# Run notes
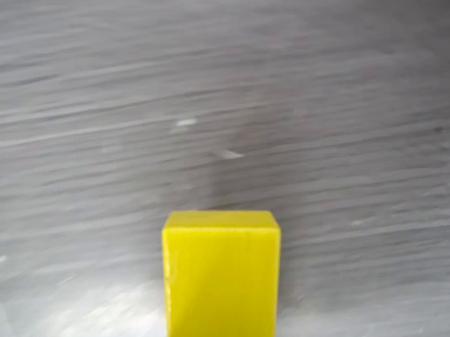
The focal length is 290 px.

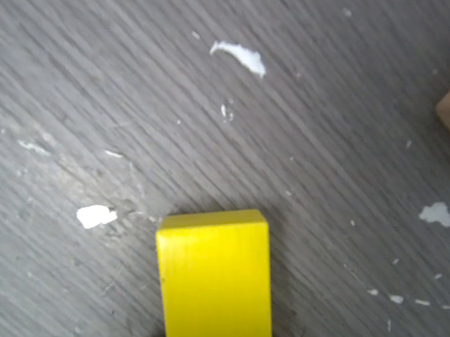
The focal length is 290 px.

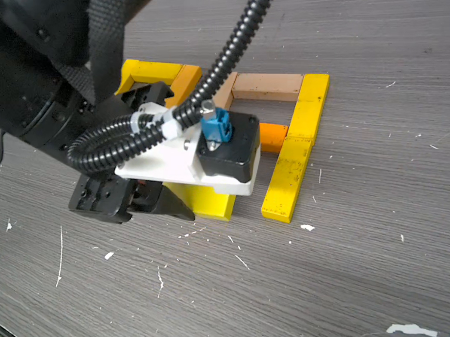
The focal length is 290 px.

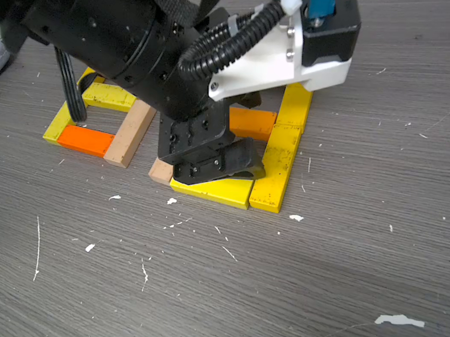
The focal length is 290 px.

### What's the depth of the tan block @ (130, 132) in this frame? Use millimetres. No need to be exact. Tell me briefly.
361 millimetres, roughly.

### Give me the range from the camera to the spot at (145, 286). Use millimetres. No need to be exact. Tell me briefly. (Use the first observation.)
I'd estimate 106 millimetres.

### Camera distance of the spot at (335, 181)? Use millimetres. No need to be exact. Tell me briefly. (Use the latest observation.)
About 274 millimetres.

